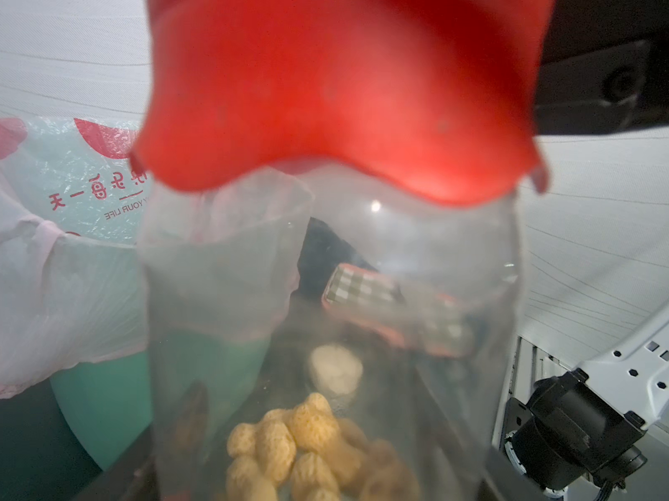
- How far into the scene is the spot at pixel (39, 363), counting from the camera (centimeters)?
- 12.9 cm
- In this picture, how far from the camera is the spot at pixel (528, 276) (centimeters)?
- 62.6 cm
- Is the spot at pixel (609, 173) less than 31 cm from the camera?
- no
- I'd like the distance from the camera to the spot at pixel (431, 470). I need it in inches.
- 3.4 in
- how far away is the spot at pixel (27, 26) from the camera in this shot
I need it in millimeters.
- 333 mm
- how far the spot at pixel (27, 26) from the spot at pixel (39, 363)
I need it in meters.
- 0.482 m
